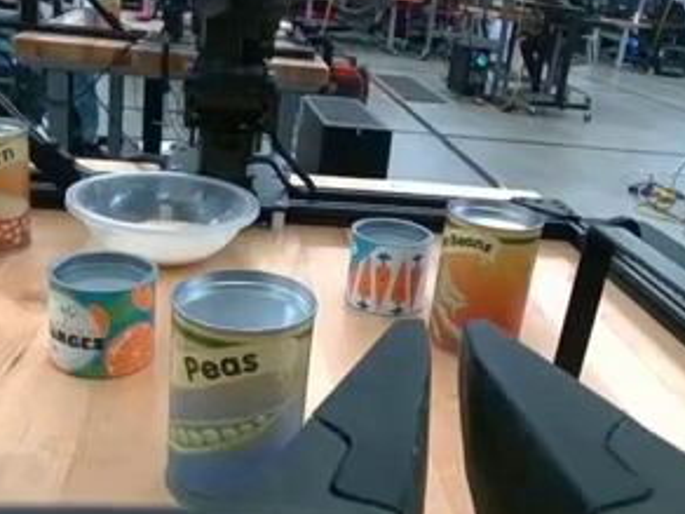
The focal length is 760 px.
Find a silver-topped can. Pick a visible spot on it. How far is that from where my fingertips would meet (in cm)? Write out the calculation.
Where the fingertips would meet: pixel (445, 360), depth ≈ 10.9 cm
Silver-topped can: pixel (388, 242), depth ≈ 59.3 cm
Forward = object depth - fingertip depth = 59.3 - 10.9 = 48.4 cm
Right of the fingertips ≈ 0.2 cm
Down from the fingertips ≈ -0.9 cm
Total distance = sqrt(forward^2 + right^2 + down^2) = sqrt(48.4^2 + 0.2^2 + (-0.9)^2) = 48.4 cm
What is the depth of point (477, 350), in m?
0.097
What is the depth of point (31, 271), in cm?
58.5
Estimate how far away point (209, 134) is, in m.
0.729
